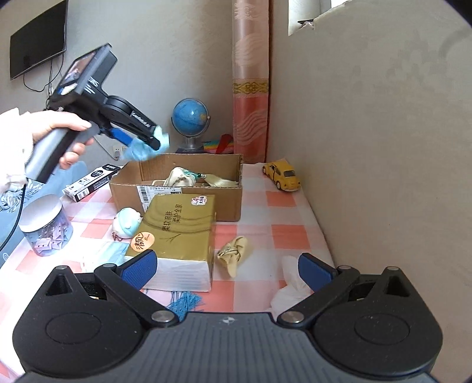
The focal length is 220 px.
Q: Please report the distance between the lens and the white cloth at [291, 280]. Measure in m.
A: 0.23 m
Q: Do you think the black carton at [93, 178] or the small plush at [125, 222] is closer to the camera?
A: the small plush
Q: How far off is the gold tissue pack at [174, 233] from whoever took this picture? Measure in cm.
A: 25 cm
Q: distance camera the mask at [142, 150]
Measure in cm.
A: 32 cm
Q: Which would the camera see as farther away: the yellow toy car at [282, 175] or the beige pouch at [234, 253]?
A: the yellow toy car
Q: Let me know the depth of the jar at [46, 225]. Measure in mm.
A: 261 mm
